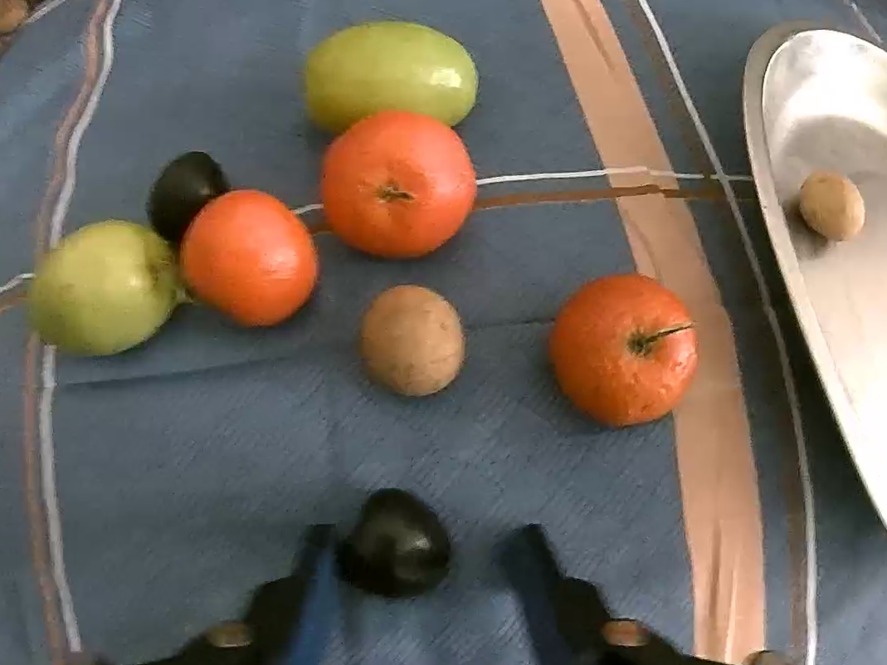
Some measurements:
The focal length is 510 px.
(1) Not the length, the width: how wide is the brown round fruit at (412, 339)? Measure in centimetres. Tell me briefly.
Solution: Probably around 2.4 centimeters.
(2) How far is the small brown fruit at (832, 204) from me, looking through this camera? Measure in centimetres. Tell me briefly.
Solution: Roughly 10.4 centimeters.
